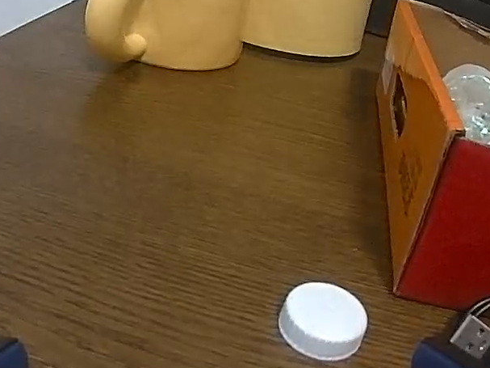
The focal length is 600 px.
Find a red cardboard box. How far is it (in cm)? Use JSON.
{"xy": [479, 222], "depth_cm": 20.1}
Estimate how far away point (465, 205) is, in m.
0.199
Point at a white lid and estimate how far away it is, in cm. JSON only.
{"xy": [323, 320], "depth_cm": 19.7}
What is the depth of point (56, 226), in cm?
23.2
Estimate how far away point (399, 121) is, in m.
0.291
